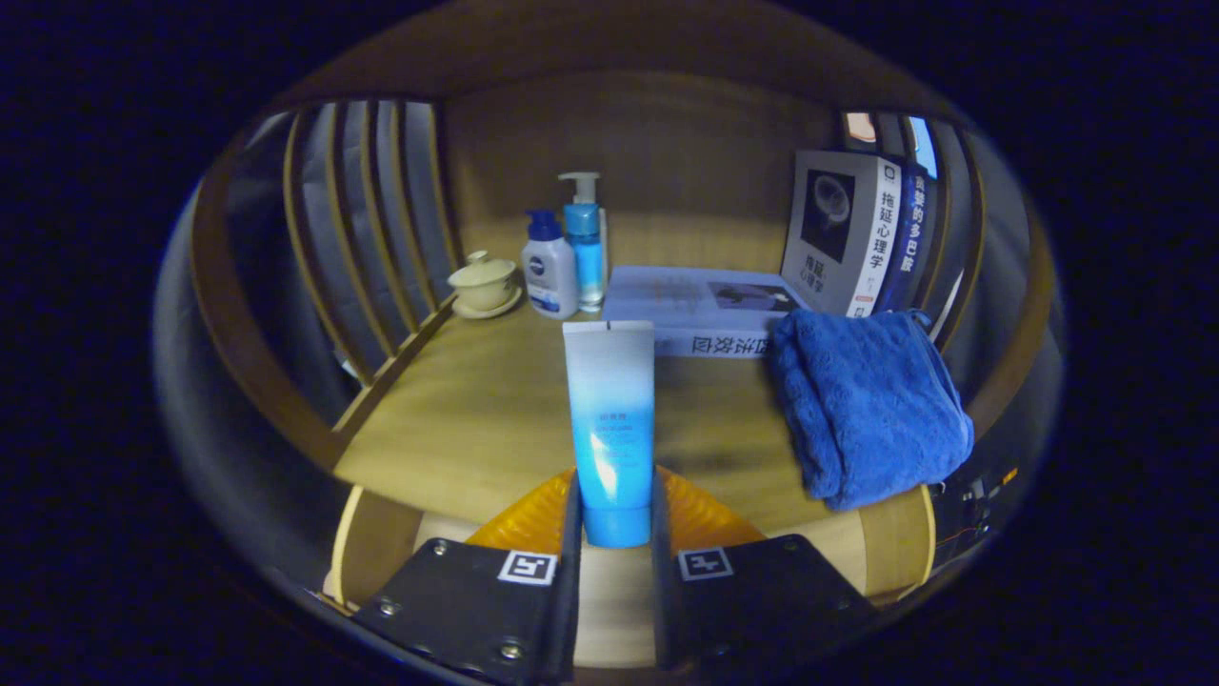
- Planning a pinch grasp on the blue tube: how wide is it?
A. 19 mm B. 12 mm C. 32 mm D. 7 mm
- C.
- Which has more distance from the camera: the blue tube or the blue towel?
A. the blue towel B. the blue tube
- A.
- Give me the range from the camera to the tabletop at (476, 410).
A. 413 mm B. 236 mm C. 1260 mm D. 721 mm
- B.
